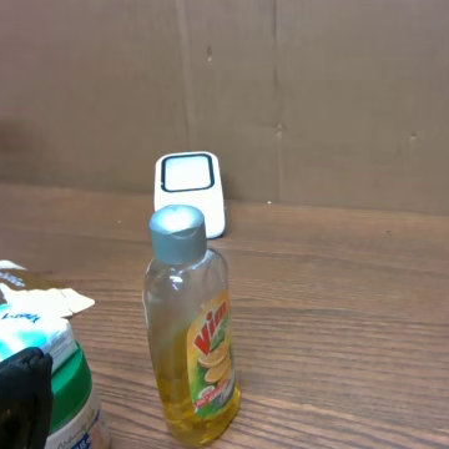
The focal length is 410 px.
How far to go forward till I'm level with the bottle located at (187,301)? -> The bottle located at (187,301): 123 mm.
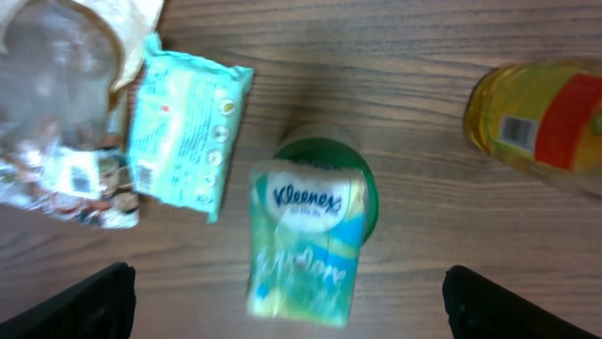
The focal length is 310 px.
How far to go forward till I'm level with the bottle located at (533,109)? -> The bottle located at (533,109): 87 mm.
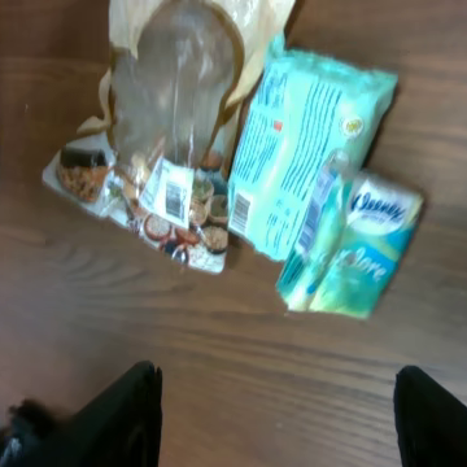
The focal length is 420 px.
How far to go forward till I'm level with the tan Pantree snack bag located at (140,170)? -> The tan Pantree snack bag located at (140,170): 200 mm.
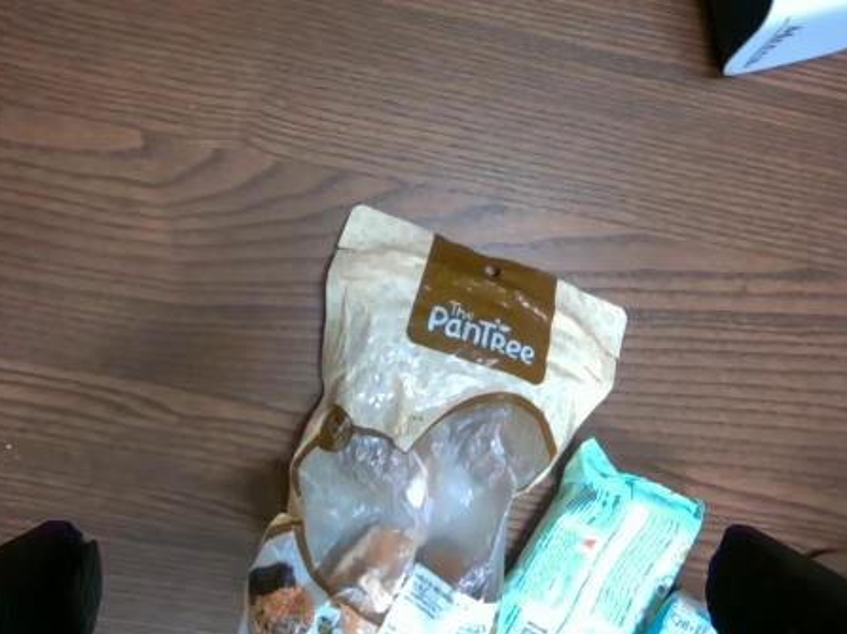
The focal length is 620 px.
How far to go forward till I'm level with the teal packet located at (616,532)? -> The teal packet located at (616,532): 158 mm.
